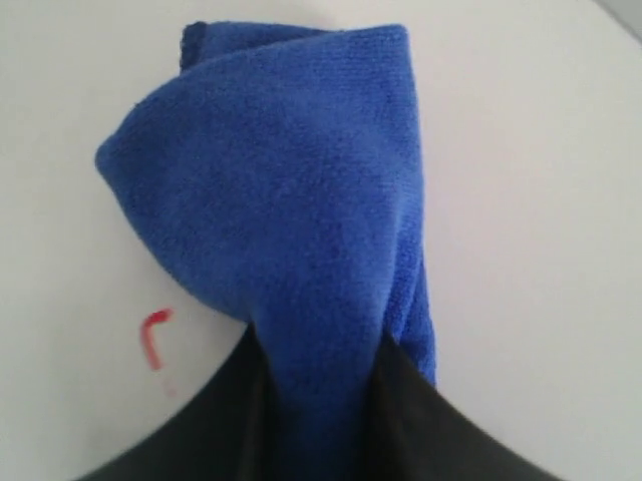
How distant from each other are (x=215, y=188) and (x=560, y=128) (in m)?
0.106

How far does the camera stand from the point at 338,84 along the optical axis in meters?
0.104

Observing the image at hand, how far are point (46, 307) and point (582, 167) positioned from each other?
0.154 meters

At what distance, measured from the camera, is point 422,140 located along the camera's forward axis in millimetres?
145

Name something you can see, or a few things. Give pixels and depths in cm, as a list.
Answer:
- short red marker [148,337]: 13.0 cm

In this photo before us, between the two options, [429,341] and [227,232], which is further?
[429,341]

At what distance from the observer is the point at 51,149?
13.9 cm

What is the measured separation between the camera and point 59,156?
5.47 inches

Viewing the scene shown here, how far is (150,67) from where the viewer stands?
146 millimetres

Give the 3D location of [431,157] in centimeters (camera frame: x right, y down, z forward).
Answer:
(3.3, -1.8, 14.4)

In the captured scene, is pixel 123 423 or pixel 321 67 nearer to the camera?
pixel 321 67

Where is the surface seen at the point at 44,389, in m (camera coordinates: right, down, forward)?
(-0.069, 0.043, 0.126)

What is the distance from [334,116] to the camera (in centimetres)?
10.1

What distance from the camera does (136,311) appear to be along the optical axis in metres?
0.131

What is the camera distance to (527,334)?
5.30 inches

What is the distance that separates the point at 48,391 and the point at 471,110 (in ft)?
0.455

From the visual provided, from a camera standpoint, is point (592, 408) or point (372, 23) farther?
point (372, 23)

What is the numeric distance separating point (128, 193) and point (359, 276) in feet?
0.188
